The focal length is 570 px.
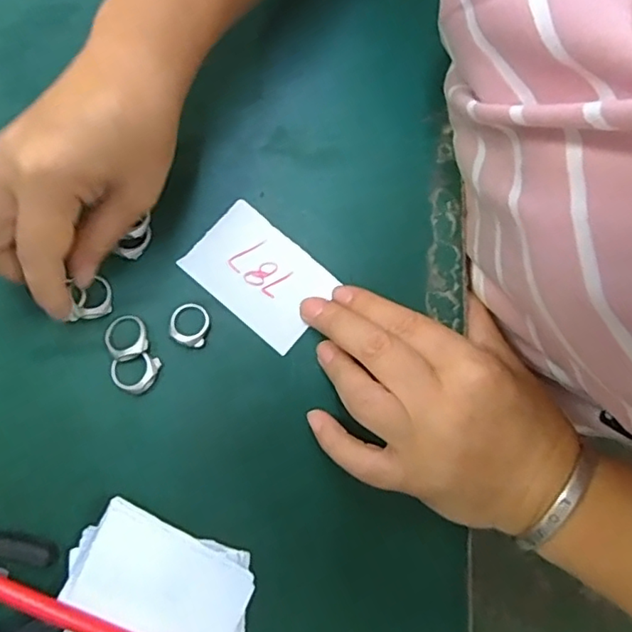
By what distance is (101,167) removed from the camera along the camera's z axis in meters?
0.226

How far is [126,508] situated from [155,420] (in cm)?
4.2

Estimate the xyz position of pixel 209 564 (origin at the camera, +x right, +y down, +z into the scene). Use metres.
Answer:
(-0.051, 0.117, 0.272)

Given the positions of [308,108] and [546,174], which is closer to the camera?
[546,174]

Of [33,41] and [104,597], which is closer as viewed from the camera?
[104,597]

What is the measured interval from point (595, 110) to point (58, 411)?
0.262 meters

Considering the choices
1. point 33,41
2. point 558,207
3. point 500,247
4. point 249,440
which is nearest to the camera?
point 558,207

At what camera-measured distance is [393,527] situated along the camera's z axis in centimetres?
29.0

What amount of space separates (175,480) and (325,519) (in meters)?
0.077

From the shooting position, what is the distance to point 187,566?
27.1 centimetres

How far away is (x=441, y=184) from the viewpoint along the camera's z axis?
316 mm

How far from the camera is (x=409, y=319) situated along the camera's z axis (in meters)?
0.275

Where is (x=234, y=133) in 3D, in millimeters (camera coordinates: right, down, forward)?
(-46, -104, 313)

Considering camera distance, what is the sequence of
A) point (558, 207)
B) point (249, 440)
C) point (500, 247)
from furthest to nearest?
point (249, 440) → point (500, 247) → point (558, 207)

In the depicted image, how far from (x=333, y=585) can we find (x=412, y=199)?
0.666 ft

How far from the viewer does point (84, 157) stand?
0.724 feet

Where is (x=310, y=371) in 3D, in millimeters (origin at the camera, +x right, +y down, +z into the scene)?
(-4, 28, 294)

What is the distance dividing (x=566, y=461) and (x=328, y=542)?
117 mm

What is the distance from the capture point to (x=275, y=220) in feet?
1.012

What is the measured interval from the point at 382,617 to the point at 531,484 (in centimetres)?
9.8

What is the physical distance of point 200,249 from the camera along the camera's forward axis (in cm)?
30.1

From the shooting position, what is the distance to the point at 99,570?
0.264 metres

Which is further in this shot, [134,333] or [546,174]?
[134,333]
